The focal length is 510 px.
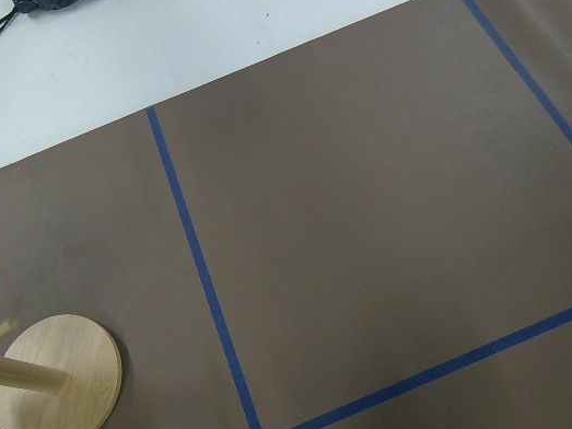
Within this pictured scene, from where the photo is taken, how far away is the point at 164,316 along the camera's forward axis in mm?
504

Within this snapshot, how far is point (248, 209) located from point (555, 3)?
42.6 centimetres

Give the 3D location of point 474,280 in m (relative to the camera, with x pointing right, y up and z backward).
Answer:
(0.176, -0.062, -0.476)

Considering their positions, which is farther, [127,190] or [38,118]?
[38,118]

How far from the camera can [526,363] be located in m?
0.44

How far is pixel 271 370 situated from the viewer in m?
0.47

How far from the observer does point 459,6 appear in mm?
607

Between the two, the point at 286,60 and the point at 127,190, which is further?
the point at 286,60

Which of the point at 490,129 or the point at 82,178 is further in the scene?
the point at 82,178

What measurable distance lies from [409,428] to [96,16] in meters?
0.76

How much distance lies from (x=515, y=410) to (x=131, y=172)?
1.487 ft

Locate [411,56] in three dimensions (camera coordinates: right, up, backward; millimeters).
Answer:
(144, 181, -588)

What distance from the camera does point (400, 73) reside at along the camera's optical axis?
58.0 centimetres

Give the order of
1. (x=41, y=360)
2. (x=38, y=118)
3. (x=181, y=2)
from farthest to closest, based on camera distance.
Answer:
(x=181, y=2) > (x=38, y=118) > (x=41, y=360)

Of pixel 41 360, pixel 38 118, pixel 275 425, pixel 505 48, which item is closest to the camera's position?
pixel 275 425

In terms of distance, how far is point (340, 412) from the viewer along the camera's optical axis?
17.58 inches

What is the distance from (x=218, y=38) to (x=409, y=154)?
1.250 feet

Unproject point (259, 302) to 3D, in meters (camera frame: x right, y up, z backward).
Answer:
(-0.026, -0.086, -0.496)

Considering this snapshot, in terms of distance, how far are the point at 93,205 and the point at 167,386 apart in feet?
0.72

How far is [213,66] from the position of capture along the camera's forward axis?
745 millimetres

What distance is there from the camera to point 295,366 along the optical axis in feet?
1.53

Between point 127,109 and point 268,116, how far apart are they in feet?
0.85

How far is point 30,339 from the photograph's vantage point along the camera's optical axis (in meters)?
0.50
